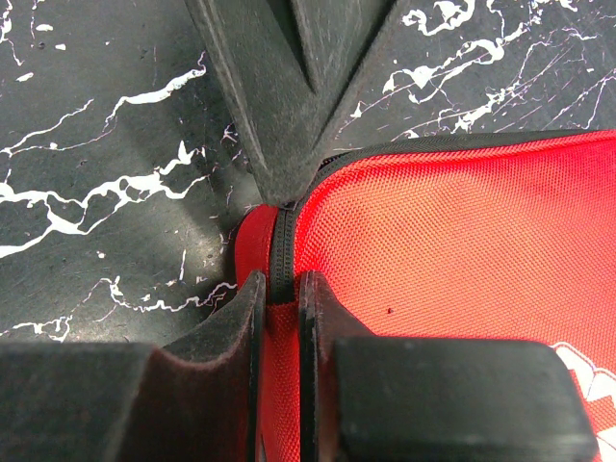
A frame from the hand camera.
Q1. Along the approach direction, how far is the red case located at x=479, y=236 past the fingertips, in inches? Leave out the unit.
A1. 0.9

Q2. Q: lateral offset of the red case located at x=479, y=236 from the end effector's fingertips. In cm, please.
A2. 8.4 to the right

